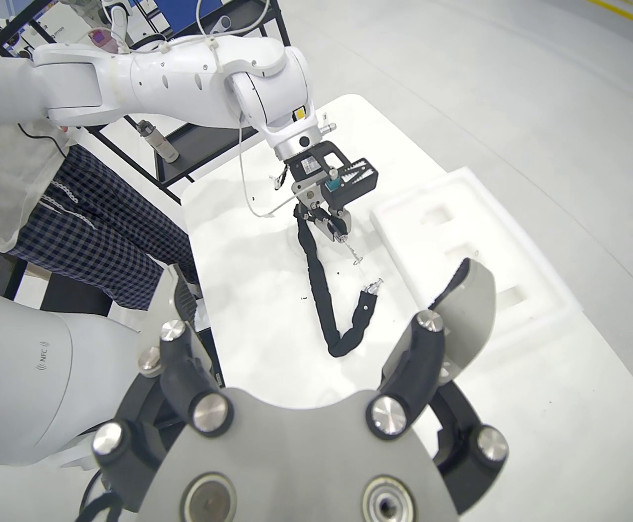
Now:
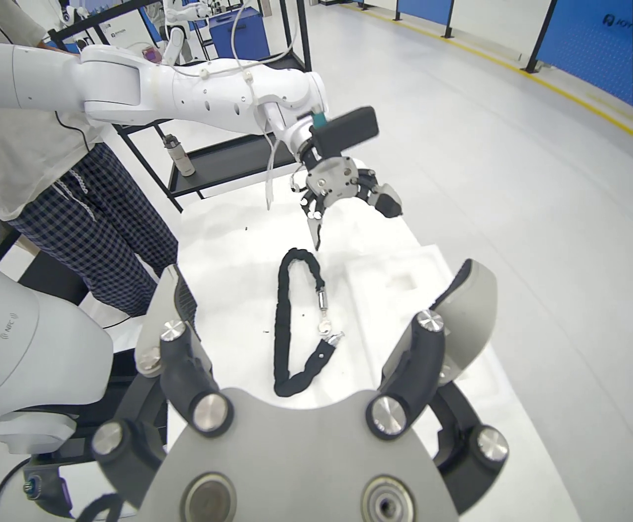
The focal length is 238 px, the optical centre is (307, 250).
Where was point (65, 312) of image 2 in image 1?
[96, 326]
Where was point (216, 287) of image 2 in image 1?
[239, 266]
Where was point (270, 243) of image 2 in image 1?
[282, 208]
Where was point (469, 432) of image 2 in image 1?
on the gripper
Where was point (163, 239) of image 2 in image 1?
[169, 233]
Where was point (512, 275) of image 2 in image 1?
[532, 189]
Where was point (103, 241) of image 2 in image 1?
[110, 248]
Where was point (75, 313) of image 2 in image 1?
[106, 325]
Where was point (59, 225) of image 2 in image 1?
[61, 242]
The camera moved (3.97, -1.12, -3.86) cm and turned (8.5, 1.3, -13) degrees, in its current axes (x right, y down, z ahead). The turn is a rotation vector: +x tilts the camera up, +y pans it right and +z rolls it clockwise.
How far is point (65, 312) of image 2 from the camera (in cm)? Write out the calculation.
Match in image 1: (96, 326)
Lens distortion: too large to triangulate
Depth by eye ~ 39.1 cm
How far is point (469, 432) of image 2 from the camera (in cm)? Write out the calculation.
Match in image 1: it moves with the camera, so can't triangulate
Depth by eye ~ 6.5 cm
